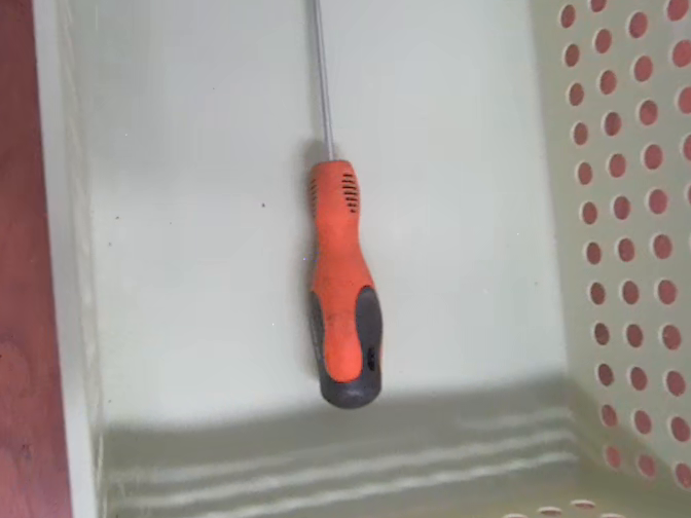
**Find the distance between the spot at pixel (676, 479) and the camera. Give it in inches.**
10.6

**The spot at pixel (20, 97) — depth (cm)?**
23.1

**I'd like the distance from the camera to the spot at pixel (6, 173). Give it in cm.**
22.8

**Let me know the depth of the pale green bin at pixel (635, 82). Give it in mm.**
272

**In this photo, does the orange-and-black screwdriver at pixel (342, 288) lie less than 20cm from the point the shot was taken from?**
no

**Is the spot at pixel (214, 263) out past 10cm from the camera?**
yes

